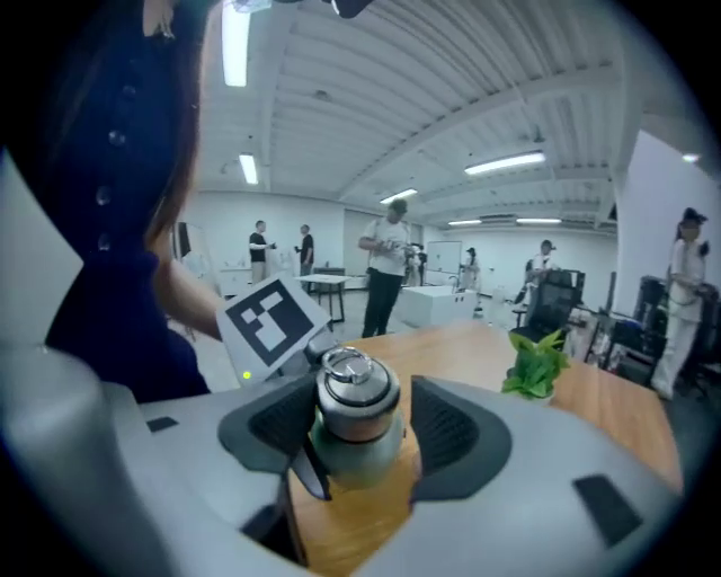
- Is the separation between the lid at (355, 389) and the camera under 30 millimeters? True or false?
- False.
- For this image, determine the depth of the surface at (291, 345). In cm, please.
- 12.0 centimeters.
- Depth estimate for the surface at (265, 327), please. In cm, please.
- 11.3 centimeters.
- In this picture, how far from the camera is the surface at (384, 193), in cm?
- 399.3 centimeters.
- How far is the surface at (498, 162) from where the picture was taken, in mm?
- 1592 millimeters.
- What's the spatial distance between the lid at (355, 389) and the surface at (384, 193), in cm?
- 471.4 centimeters.
